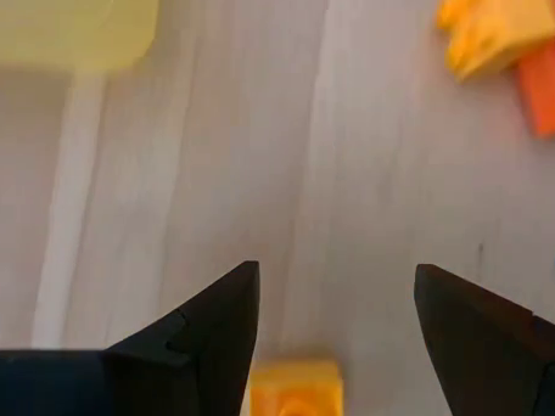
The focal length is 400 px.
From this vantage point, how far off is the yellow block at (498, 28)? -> 4.9 inches.
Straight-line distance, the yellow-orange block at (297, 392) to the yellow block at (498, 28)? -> 5.4 inches or so.
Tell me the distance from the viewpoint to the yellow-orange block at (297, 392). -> Its depth is about 5.2 inches.
